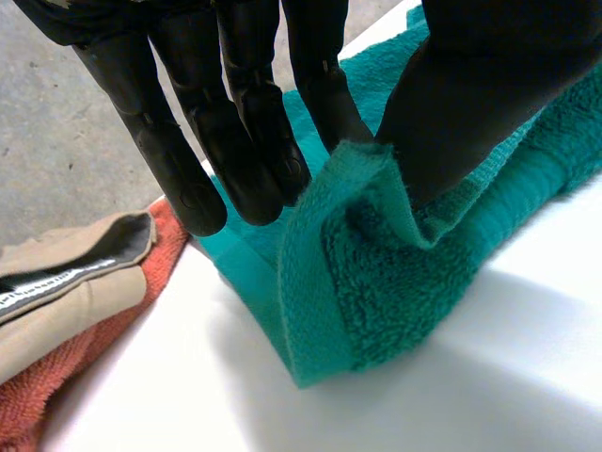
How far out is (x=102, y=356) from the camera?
0.660ft

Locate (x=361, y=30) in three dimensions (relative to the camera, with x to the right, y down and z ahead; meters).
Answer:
(0.113, -0.375, 0.692)

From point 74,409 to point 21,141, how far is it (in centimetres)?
39.6

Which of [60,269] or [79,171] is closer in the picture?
[60,269]

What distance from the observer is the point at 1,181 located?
43.3 centimetres

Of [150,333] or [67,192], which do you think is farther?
[67,192]

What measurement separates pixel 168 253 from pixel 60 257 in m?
0.061

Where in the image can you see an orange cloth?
(57, 376)

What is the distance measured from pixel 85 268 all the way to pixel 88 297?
0.036 meters

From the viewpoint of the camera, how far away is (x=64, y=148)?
0.463m

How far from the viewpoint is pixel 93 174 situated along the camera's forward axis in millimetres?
483

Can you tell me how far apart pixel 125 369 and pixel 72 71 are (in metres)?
0.432

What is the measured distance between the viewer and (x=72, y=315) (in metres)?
0.174

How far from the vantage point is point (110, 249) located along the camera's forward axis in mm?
242

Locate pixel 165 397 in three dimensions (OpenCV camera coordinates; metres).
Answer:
(-0.057, 0.071, 0.153)

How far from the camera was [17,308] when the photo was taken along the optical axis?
0.175m

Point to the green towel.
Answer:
(366, 282)

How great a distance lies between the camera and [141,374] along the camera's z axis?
175mm

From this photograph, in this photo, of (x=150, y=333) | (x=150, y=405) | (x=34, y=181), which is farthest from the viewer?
(x=34, y=181)
